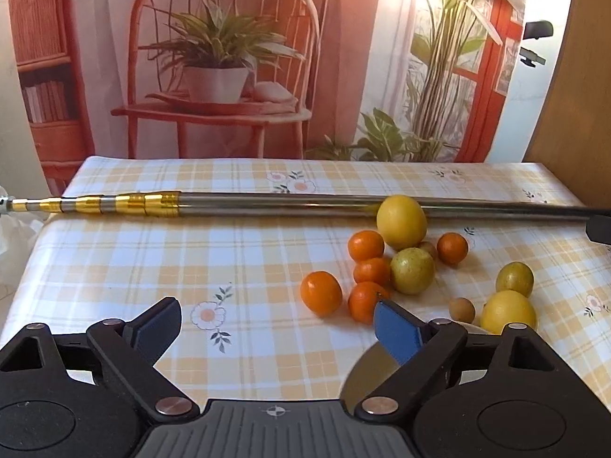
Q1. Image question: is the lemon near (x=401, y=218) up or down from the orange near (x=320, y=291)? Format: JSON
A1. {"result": "up"}

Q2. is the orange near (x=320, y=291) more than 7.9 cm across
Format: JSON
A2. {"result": false}

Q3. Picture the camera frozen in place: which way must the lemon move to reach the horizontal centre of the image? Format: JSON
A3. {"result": "left"}

